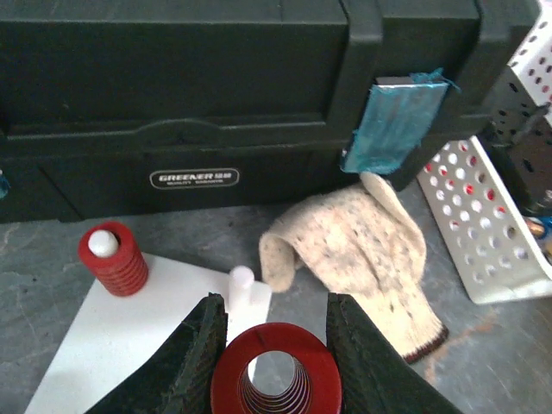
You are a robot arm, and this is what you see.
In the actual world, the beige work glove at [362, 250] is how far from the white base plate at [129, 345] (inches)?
Approximately 6.5 in.
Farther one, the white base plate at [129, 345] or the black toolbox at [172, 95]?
The white base plate.
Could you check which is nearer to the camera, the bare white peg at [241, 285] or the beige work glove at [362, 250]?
The bare white peg.
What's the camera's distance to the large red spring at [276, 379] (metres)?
Approximately 0.222 m.
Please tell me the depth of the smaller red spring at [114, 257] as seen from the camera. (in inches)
Approximately 7.5 in.
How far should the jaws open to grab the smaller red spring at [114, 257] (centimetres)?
Approximately 2.9 cm.
